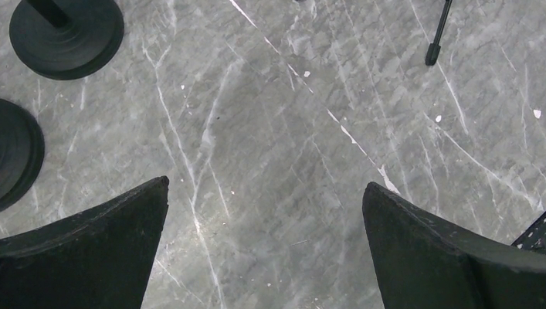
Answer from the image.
Q1. How far from the camera would you say the point at <276, 259> is? (in centimetres) No need to be exact. Answer in JSON.
A1. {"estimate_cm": 31}

Q2. How far is it from the point at <61, 178> over to the point at <256, 92>? (in centimetres) No need to be exact. Answer in JSON.
A2. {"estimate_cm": 21}

Q3. How much distance separates the camera from the point at <9, 29>? (in centimetres) No need to be exact. Answer in JSON.
A3. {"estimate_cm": 33}

Q4. Depth of the point at <61, 178> from the viewer? (in centimetres) No need to be exact. Answer in JSON.
A4. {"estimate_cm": 32}

Q5. Determine the distance from the point at <9, 29> to the point at <518, 131>. (in centimetres) No need to be exact. Answer in JSON.
A5. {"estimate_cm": 53}

